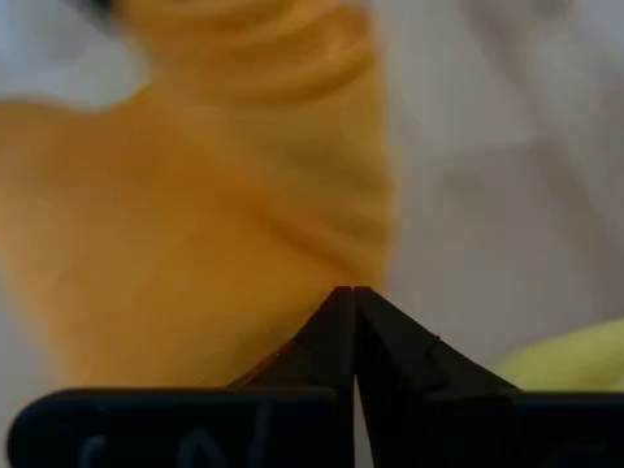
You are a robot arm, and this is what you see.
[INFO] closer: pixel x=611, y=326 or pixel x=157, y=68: Pixel x=611, y=326.
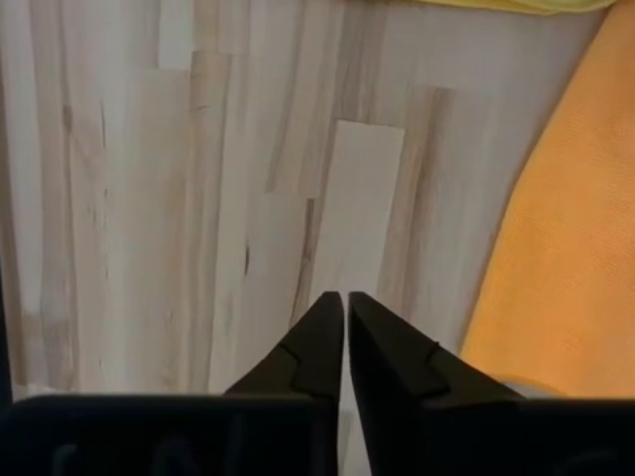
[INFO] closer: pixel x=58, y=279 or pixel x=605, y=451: Pixel x=605, y=451.
